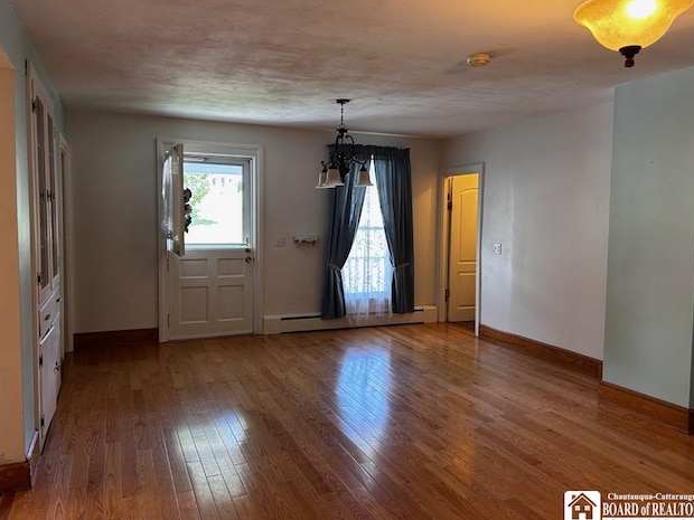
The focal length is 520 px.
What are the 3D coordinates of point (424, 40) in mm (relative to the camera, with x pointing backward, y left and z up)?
(-2949, -440, 1242)

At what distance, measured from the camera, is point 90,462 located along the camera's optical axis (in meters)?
2.89

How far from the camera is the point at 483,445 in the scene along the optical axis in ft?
10.3

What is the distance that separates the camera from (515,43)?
2.97 meters

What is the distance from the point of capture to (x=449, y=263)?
6.89 metres

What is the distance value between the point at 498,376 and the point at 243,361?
2.34 meters

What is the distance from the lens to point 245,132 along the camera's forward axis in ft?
19.0

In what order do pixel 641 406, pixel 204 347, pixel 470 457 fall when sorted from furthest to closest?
1. pixel 204 347
2. pixel 641 406
3. pixel 470 457

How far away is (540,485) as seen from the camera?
2.67 m

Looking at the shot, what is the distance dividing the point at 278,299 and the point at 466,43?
3.89 m

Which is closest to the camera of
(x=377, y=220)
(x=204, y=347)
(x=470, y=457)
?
(x=470, y=457)

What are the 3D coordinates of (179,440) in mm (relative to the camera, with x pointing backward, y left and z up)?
(-3178, 1016, -1094)

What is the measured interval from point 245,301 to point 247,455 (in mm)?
3173

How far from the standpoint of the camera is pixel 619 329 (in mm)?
3868

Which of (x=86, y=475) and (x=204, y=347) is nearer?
(x=86, y=475)

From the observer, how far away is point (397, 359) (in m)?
5.09

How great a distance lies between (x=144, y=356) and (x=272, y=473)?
280 cm

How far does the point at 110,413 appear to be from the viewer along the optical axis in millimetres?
3606

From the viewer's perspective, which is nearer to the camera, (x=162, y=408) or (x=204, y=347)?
(x=162, y=408)

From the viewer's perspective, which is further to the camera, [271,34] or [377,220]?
[377,220]

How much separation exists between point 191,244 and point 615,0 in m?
4.81

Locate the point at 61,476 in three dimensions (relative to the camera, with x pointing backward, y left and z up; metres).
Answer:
(-2.72, 1.49, -1.13)

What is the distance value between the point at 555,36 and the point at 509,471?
7.83ft
